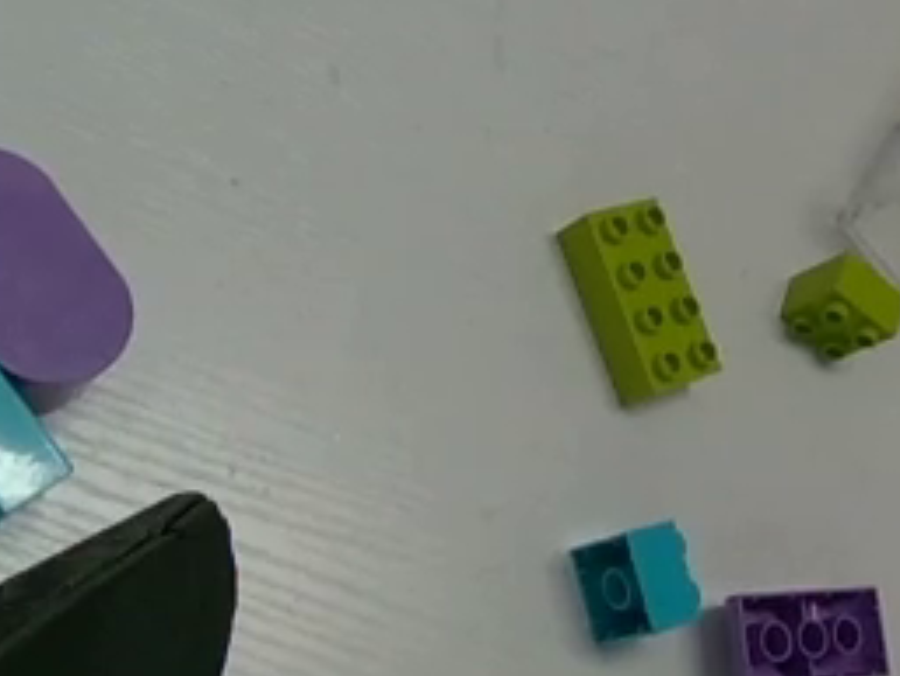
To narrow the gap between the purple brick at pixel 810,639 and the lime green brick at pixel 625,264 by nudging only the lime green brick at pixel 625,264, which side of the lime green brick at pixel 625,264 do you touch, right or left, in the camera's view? Left.
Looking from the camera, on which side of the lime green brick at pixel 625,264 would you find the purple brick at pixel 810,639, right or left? Right.
